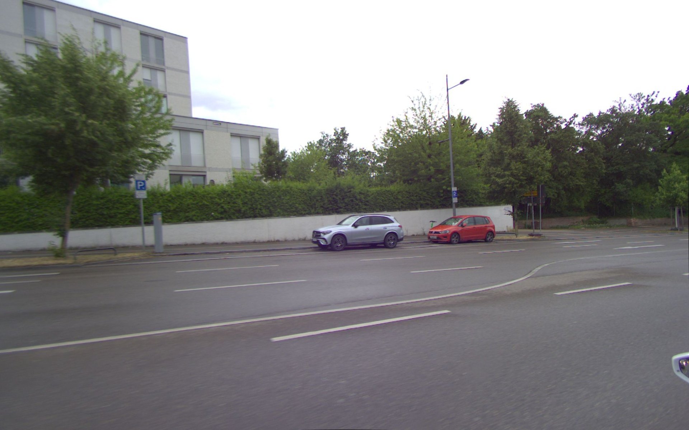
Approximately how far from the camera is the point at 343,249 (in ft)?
52.1

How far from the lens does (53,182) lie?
12666 millimetres

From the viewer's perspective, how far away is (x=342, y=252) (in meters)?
14.7

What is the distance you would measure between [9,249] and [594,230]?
38.3m

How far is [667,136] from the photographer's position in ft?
144

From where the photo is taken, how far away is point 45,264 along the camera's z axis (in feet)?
37.5

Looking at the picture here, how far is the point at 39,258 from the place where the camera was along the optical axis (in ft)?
38.6

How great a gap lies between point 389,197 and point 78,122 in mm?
18788

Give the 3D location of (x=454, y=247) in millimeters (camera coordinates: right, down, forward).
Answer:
(5118, 1355, 16826)

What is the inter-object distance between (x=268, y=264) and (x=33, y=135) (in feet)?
26.9

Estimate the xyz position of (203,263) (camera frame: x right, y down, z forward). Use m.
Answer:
(-4.64, 1.43, 11.38)

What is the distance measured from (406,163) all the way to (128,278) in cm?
2216

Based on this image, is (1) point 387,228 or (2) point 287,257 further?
(1) point 387,228

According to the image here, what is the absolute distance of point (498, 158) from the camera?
936 inches

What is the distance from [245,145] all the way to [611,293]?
30515 mm

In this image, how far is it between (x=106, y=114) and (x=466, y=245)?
16.0 meters

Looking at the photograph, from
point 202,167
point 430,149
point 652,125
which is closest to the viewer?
point 430,149

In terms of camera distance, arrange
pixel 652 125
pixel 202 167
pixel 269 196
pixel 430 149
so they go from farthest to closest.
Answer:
pixel 652 125, pixel 202 167, pixel 430 149, pixel 269 196

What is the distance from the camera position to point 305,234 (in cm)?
2262

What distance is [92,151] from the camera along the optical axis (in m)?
12.2

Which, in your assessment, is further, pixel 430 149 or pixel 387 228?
pixel 430 149

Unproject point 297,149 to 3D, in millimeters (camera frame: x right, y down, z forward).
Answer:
(-6818, -8891, 48240)

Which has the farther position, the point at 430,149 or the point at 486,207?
the point at 486,207
